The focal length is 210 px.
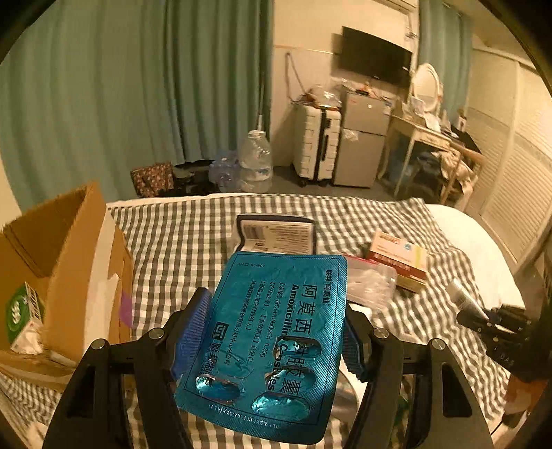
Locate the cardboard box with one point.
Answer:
(68, 262)

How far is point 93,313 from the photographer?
4.94 inches

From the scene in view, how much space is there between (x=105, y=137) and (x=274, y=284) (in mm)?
1260

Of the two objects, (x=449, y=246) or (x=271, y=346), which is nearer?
(x=271, y=346)

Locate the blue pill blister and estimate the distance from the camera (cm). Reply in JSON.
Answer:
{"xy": [276, 331], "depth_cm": 8.7}

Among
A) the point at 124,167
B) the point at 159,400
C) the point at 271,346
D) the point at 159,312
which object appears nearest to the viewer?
the point at 159,400

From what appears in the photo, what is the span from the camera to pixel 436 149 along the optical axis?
137.1 cm

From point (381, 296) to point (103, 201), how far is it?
0.37 m

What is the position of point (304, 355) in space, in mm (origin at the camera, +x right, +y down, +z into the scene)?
(12, 55, 77)

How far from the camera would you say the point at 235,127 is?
1748mm

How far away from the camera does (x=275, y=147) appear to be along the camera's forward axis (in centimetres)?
186.3

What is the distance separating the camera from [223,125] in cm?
174.3

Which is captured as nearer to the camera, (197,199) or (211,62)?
(197,199)

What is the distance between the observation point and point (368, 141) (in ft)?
4.76

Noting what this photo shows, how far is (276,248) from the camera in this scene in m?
0.27

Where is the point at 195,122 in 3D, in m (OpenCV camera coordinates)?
(-0.724, -0.940, 1.689)

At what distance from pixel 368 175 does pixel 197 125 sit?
1.58 meters

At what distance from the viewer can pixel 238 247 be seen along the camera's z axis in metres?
0.29

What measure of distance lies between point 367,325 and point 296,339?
3.2cm
